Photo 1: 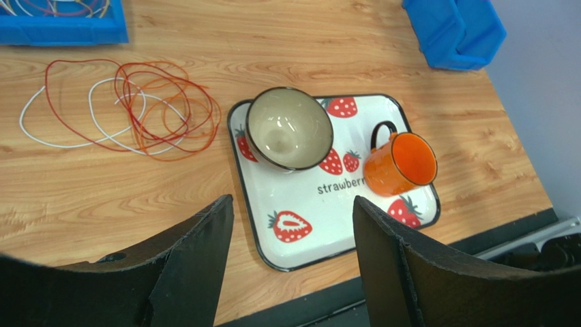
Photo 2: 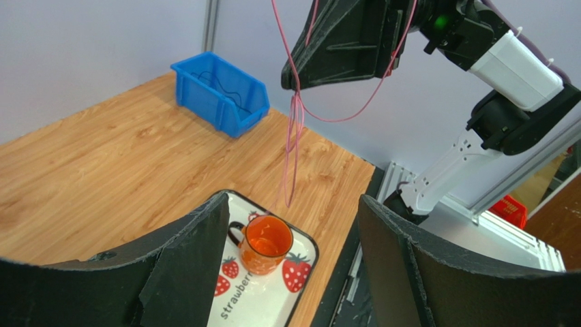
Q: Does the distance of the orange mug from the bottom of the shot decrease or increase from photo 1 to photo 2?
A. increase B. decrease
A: B
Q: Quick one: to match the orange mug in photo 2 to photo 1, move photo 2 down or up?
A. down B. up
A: B
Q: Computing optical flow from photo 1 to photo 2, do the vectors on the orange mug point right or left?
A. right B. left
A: B
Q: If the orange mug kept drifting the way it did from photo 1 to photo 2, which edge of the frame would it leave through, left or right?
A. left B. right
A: A
